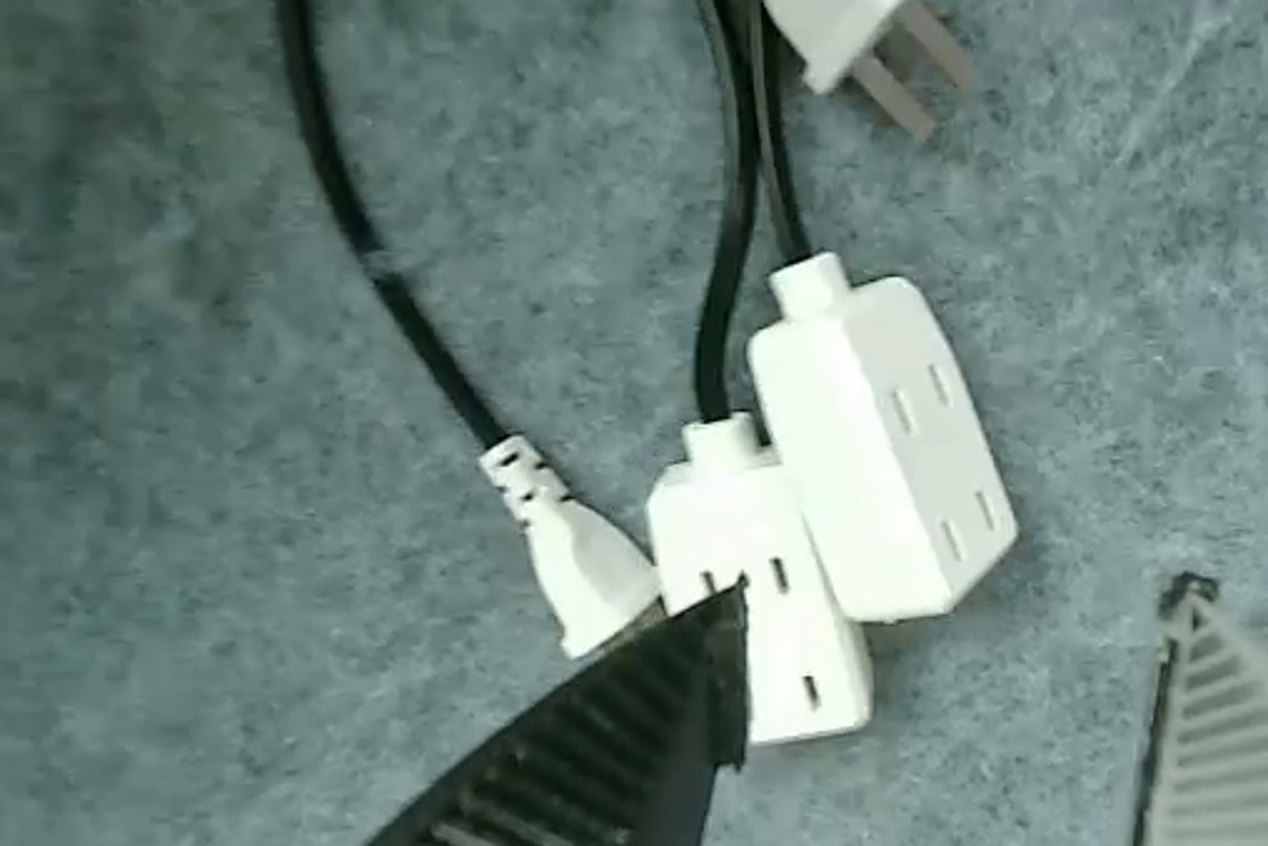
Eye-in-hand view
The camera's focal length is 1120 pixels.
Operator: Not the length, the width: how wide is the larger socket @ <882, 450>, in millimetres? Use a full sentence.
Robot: The larger socket @ <882, 450> has a width of 30 millimetres.
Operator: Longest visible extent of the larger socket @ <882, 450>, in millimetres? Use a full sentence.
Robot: In real life, the larger socket @ <882, 450> is about 57 millimetres long.
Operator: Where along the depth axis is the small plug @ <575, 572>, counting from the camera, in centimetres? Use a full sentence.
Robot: The small plug @ <575, 572> sits 19.2 centimetres from the camera.
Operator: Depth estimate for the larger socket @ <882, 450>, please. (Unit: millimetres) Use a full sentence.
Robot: From where the picture was taken, the larger socket @ <882, 450> is about 164 millimetres away.
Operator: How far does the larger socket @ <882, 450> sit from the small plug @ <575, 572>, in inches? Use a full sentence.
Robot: As the crow flies, the small plug @ <575, 572> to the larger socket @ <882, 450> is 2.4 inches.
